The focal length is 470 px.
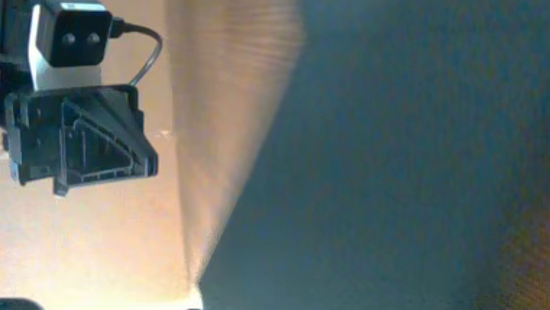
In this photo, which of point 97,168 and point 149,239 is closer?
point 97,168

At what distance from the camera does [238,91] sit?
0.470 m

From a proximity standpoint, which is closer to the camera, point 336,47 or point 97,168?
point 336,47

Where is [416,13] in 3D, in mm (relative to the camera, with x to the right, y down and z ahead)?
(57, -58, 203)

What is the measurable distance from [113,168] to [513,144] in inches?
9.10

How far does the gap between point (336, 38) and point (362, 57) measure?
1.22 inches

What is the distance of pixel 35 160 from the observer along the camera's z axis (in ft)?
1.011

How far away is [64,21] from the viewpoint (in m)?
0.281

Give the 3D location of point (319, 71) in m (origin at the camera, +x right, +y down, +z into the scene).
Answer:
(0.026, -0.051, 0.293)

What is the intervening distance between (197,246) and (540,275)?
71.5 centimetres

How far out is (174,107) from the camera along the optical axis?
929 millimetres

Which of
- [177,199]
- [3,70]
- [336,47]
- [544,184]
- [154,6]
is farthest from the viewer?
[177,199]

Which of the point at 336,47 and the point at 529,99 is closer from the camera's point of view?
the point at 529,99

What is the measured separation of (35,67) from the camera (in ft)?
0.999

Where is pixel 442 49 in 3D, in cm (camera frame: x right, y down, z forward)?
(6.3, -4.0, 19.0)

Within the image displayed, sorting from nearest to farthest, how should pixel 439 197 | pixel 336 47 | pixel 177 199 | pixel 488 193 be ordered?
pixel 488 193, pixel 439 197, pixel 336 47, pixel 177 199

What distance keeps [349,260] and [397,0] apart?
5.84 inches

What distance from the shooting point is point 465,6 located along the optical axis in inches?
6.98

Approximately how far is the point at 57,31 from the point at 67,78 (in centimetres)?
3.9

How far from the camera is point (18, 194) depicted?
2.937 feet

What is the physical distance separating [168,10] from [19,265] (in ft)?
2.001

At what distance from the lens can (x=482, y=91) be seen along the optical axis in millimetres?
173

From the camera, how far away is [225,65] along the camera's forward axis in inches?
20.08
